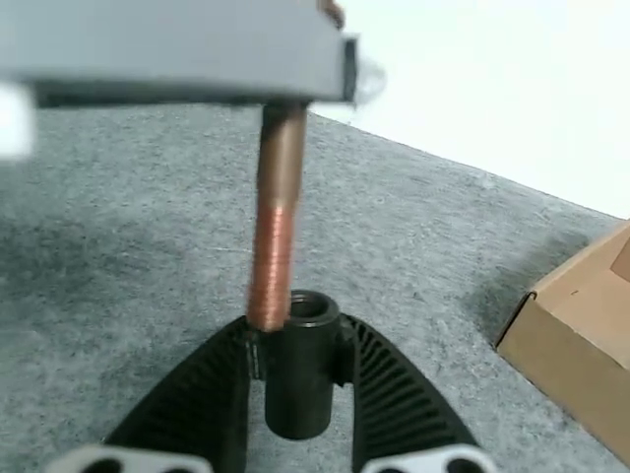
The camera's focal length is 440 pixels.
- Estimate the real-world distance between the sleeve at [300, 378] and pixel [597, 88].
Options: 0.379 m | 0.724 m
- 0.379 m
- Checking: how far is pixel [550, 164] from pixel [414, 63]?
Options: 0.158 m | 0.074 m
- 0.158 m
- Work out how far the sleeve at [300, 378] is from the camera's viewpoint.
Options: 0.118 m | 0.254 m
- 0.118 m
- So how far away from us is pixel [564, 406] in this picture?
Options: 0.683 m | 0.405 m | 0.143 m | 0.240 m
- 0.240 m
